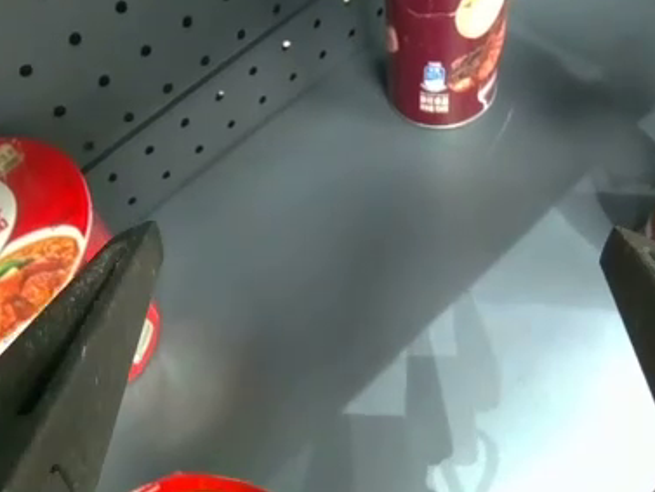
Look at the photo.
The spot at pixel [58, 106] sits 26.8 centimeters from the camera.
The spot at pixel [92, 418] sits 9.4 centimeters from the camera.
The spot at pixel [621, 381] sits 26.4 centimeters from the camera.
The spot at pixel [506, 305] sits 28.8 centimeters from the camera.
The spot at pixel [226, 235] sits 32.8 centimeters from the camera.
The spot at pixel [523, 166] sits 32.6 centimeters from the camera.
